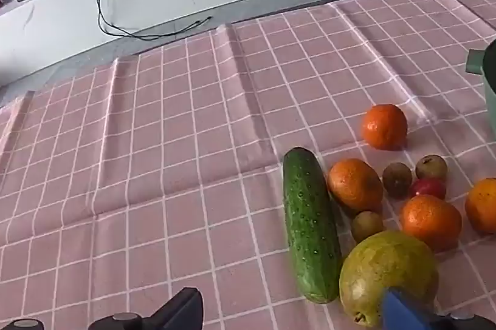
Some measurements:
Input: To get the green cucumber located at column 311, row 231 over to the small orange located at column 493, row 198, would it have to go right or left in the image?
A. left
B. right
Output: B
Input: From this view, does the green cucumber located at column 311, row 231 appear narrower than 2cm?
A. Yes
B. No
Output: B
